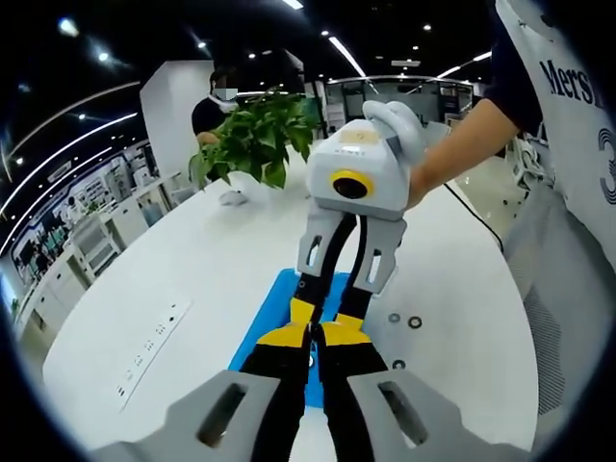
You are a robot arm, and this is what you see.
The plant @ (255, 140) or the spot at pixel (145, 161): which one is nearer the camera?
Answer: plant @ (255, 140)
